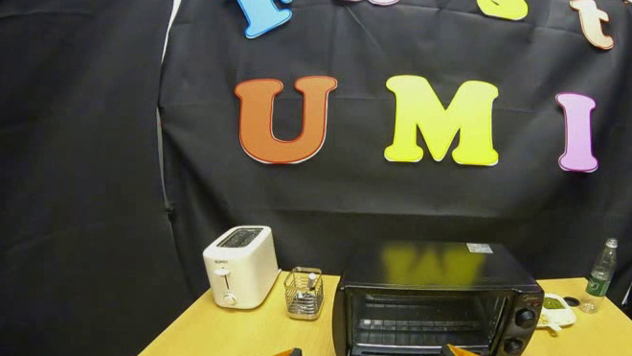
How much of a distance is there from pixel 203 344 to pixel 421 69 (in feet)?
3.08

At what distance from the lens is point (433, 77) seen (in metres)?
0.79

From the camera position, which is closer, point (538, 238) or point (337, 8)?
point (538, 238)

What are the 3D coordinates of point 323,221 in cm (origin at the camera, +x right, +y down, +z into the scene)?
(1.9, 14.0, 87.4)

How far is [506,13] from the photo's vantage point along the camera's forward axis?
71.7 centimetres

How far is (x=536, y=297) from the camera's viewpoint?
32.3cm

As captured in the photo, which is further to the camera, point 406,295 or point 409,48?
point 409,48

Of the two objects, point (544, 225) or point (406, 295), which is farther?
point (544, 225)

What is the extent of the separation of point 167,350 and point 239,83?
2.685ft

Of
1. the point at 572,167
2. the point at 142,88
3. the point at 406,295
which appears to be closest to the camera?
the point at 406,295

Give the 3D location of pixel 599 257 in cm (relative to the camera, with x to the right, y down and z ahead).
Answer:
(61.5, 17.5, 43.4)

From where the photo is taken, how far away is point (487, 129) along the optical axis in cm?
75.6

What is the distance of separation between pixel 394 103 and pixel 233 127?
0.48 metres

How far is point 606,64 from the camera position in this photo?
1.962 ft

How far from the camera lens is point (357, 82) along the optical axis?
84.4 centimetres

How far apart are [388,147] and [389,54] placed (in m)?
0.32

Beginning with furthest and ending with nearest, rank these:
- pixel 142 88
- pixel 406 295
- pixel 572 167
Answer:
1. pixel 142 88
2. pixel 572 167
3. pixel 406 295

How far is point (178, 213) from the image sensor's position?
93.8cm

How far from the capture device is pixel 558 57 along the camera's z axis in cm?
67.7

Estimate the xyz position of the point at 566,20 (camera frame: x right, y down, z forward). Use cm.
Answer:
(77.8, -67.9, 65.1)

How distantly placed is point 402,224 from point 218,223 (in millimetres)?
574

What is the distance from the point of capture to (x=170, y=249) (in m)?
0.92

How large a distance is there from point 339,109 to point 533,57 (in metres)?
0.63
